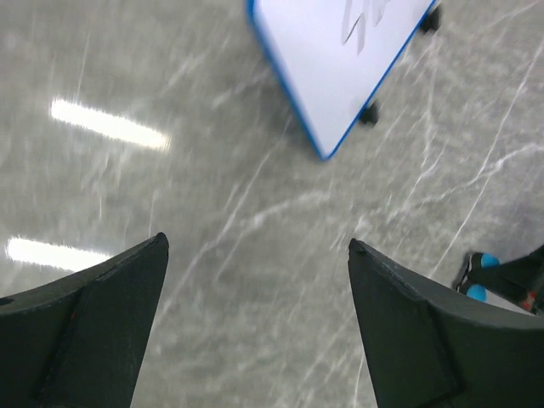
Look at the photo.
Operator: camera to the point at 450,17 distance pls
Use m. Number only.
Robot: 0.436
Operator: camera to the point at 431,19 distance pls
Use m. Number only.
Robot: 0.399
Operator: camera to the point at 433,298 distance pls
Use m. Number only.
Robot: 0.082
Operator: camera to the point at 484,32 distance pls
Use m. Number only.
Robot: 0.458
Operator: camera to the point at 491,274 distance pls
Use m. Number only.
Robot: 0.440
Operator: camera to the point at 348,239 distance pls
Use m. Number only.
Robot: 0.412
